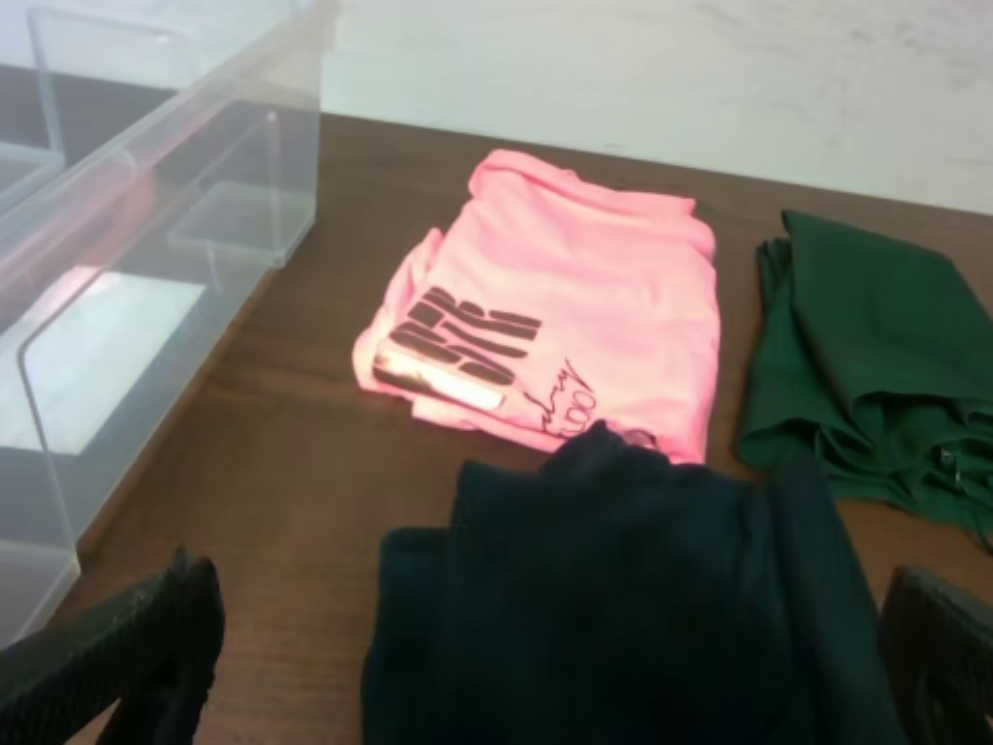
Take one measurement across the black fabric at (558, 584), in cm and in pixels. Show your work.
Actual size ≈ 17.6 cm
Edges: (381, 584), (865, 584)
Size in the image = 865 - 381 = 484 px
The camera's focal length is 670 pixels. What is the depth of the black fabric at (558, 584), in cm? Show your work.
Depth = focal length * actual size / size in the image = 670 * 17.6 / 484 = 24.4 cm
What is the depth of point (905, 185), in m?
0.619
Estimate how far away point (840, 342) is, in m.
0.350
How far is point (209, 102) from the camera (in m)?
0.250
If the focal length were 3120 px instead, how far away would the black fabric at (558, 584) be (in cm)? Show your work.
Depth = focal length * actual size / size in the image = 3120 * 17.6 / 484 = 113.5 cm
